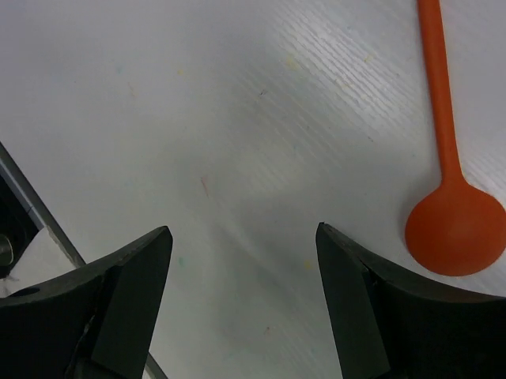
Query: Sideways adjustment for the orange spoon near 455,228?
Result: Right by 98 mm
